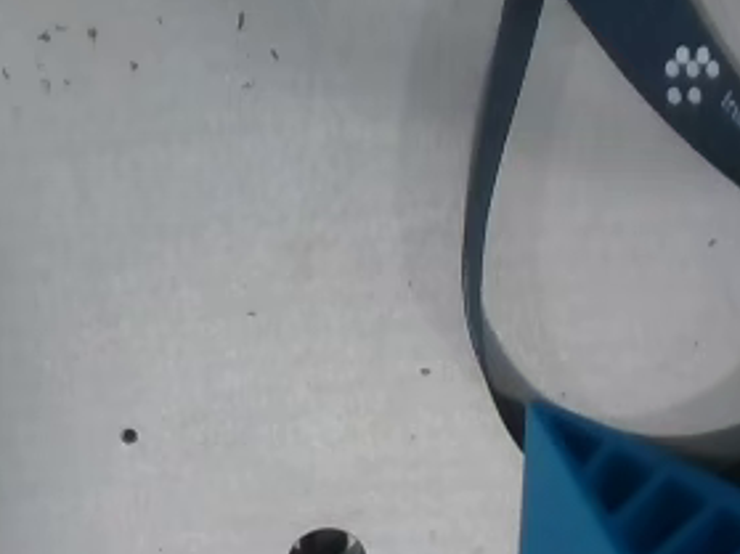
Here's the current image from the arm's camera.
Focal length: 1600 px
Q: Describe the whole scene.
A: A pale grey surface with scattered dark specks and marks fills most of the view. A dark blue strap with white dots printed on it loops across the right side, and a bright blue part with recessed sections sits in the lower right corner. A dark, partly cut-off round shape is at the bottom edge.
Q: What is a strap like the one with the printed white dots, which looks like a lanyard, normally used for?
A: A lanyard is normally worn around the neck to hold something like a badge or keys.
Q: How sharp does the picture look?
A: It looks a little soft and grainy, without much fine detail.
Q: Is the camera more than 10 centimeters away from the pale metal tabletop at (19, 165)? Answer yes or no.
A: Yes.
